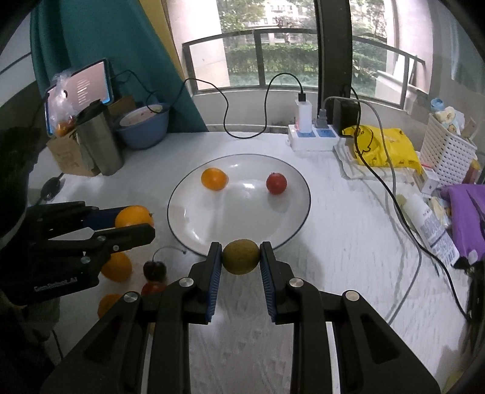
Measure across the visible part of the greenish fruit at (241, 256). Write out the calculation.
True size ~ 2.3 cm
Edges: (241, 239), (241, 275)
Apparent size = 275 - 239 = 36 px
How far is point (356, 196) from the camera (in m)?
0.23
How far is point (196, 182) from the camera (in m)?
0.27
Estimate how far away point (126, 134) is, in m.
0.35
